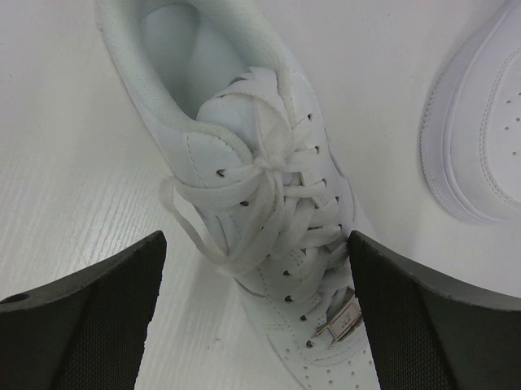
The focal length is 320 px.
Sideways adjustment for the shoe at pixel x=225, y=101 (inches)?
0.4 inches left

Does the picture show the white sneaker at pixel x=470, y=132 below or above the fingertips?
above

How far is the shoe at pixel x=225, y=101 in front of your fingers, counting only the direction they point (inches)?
0.7 inches

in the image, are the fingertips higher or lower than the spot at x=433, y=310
higher

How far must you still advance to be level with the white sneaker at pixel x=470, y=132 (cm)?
8.0 centimetres

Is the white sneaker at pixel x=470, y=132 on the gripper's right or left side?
right

